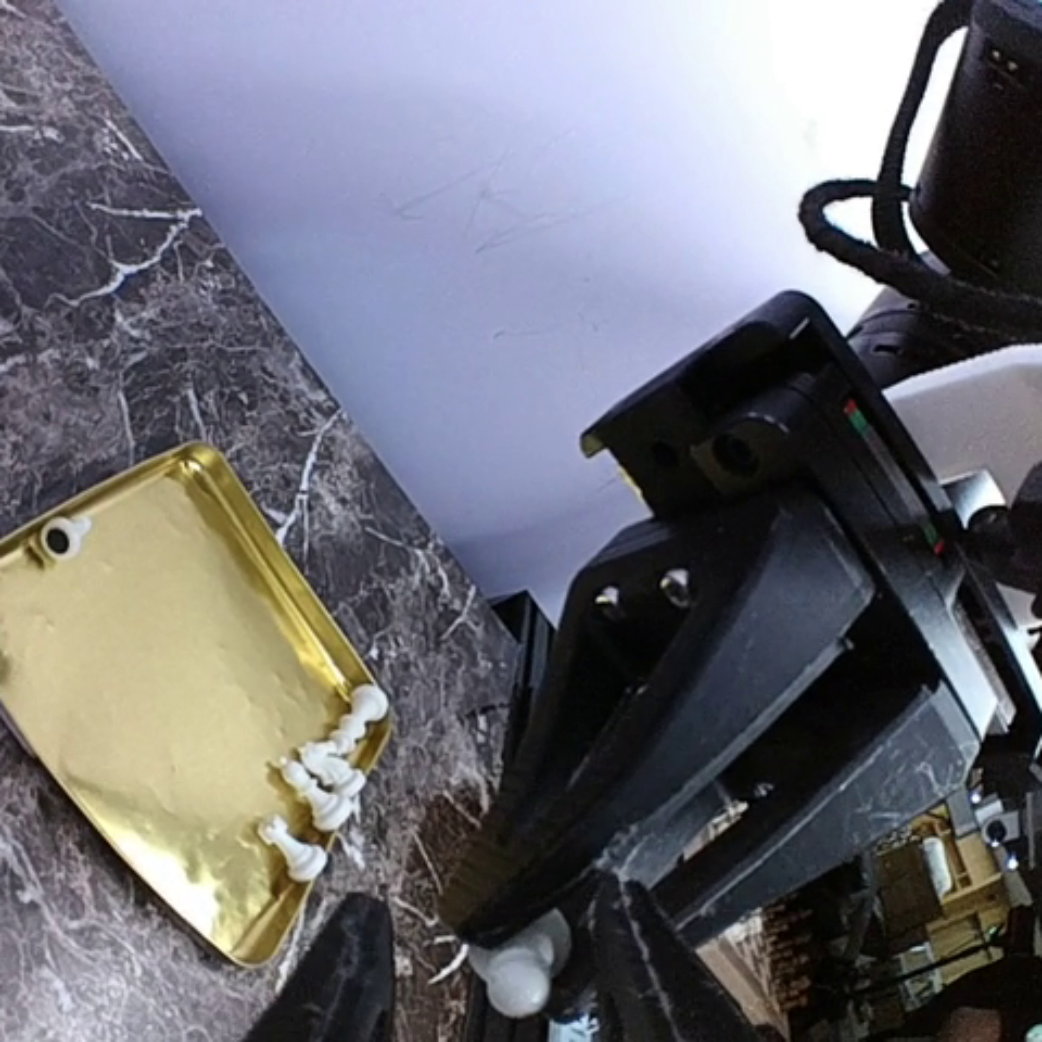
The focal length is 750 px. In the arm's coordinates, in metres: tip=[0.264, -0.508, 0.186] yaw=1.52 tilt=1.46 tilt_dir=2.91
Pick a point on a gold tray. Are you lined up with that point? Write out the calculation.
Gold tray: pixel (166, 661)
Spot straight below the gripper: (496, 919)
Gap right in the image ≈ 0.017 m, ignoring height (the point only appears left of the landing spot because of the viewpoint)
Gap up in the image ≈ 0.147 m
Image right, in the arm's axes = (cos(yaw), sin(yaw)) = (cos(1.52), sin(1.52)) = (0.051, 0.999)
Image up, in the arm's axes = (-sin(yaw), cos(yaw)) = (-0.999, 0.051)
Move = gap right × image right + gap up × image up = 0.017 × (0.051, 0.999) + 0.147 × (-0.999, 0.051) = (-0.146, 0.024) m
New position = tip + move = (0.264, -0.508) + (-0.146, 0.024) = (0.118, -0.484) m
Length of the move = √((-0.146)² + 0.024²) = 0.148 m
Lined up (within 0.02 m)? 0.148 ≥ 0.02, so no
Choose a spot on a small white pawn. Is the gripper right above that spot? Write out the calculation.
Small white pawn: pixel (331, 808)
Spot straight below the gripper: (496, 919)
Gap right in the image ≈ 0.106 m, ignoring height (the point only appears left of the landing spot because of the viewpoint)
Gap up in the image ≈ 0.126 m
Image right, in the arm's axes = (cos(yaw), sin(yaw)) = (cos(1.52), sin(1.52)) = (0.051, 0.999)
Image up, in the arm's axes = (-sin(yaw), cos(yaw)) = (-0.999, 0.051)
Move = gap right × image right + gap up × image up = 0.106 × (0.051, 0.999) + 0.126 × (-0.999, 0.051) = (-0.120, 0.112) m
New position = tip + move = (0.264, -0.508) + (-0.120, 0.112) = (0.144, -0.396) m
Length of the move = √((-0.120)² + 0.112²) = 0.164 m
Lined up (within 0.02 m)? 0.164 ≥ 0.02, so no
